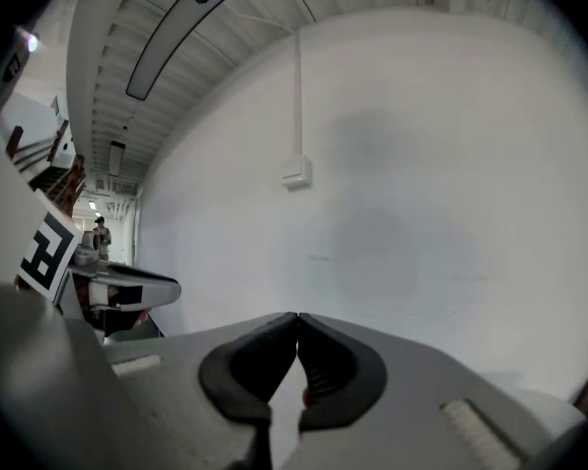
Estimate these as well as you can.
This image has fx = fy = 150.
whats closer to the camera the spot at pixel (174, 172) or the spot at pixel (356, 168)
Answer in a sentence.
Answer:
Comparing the spot at pixel (174, 172) and the spot at pixel (356, 168), the smaller distance from the camera belongs to the spot at pixel (356, 168).
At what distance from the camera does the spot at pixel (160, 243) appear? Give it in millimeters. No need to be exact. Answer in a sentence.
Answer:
Looking through the camera, the spot at pixel (160, 243) is about 1128 millimetres away.
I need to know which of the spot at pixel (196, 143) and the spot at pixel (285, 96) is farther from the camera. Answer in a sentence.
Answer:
From the camera's viewpoint, the farther of the spot at pixel (196, 143) and the spot at pixel (285, 96) is the spot at pixel (196, 143).
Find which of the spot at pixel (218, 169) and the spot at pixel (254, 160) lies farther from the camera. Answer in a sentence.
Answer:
Checking the spot at pixel (218, 169) against the spot at pixel (254, 160), the farther from the camera turns out to be the spot at pixel (218, 169).
